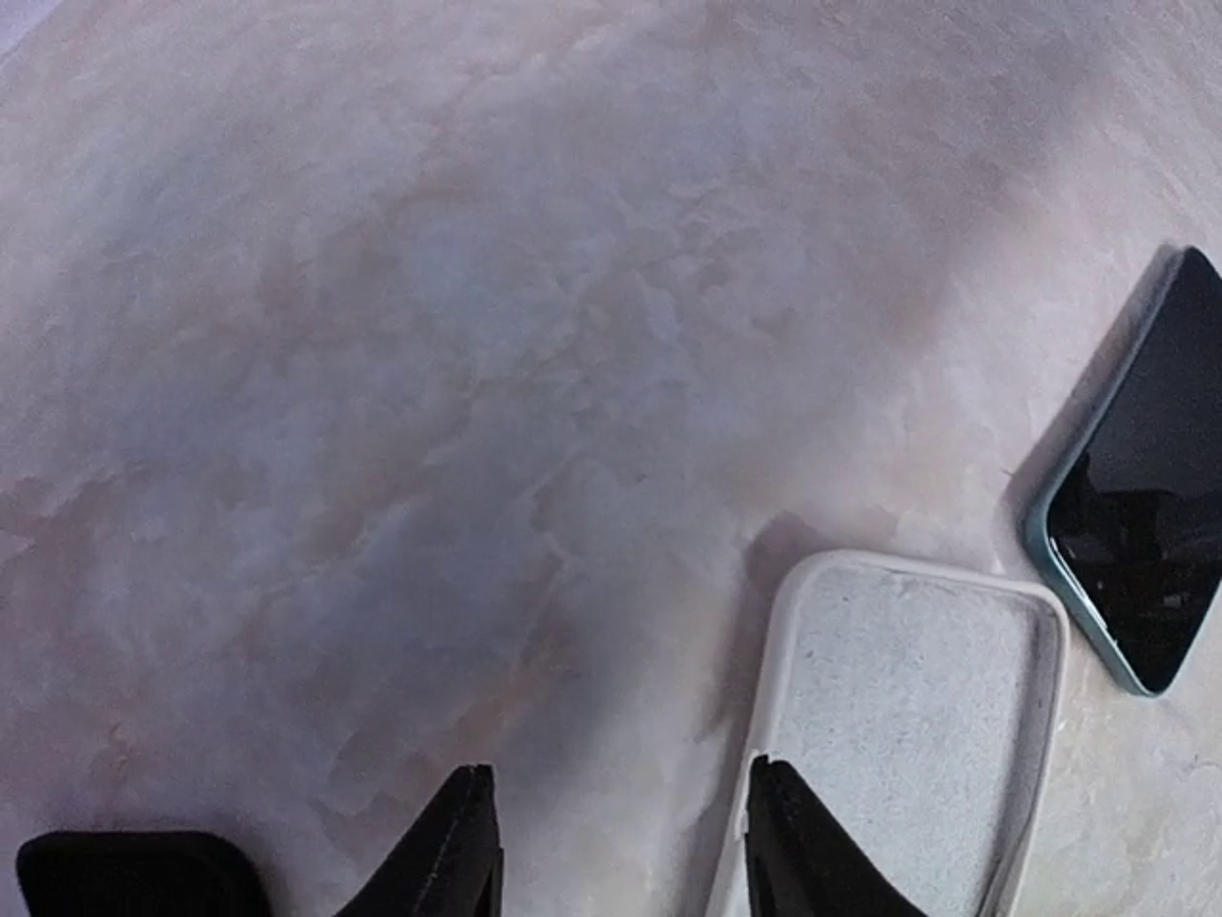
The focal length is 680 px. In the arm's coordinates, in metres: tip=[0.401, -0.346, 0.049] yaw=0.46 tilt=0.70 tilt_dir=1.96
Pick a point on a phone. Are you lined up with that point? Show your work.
Phone: at (1121, 533)
Where the gripper would land if lowered vertically: (609, 748)
Error right in the image ≈ 0.134 m
Error up in the image ≈ 0.039 m
Image right, in the arm's axes = (cos(yaw), sin(yaw)) = (cos(0.46), sin(0.46)) = (0.896, 0.444)
Image up, in the arm's axes = (-sin(yaw), cos(yaw)) = (-0.444, 0.896)
Move = error right × image right + error up × image up = 0.134 × (0.896, 0.444) + 0.039 × (-0.444, 0.896) = (0.103, 0.094) m
New position = tip + move = (0.401, -0.346) + (0.103, 0.094) = (0.504, -0.252) m
Distance to move = √(0.103² + 0.094²) = 0.139 m
Lined up (within 0.02 m)? 0.139 ≥ 0.02, so no
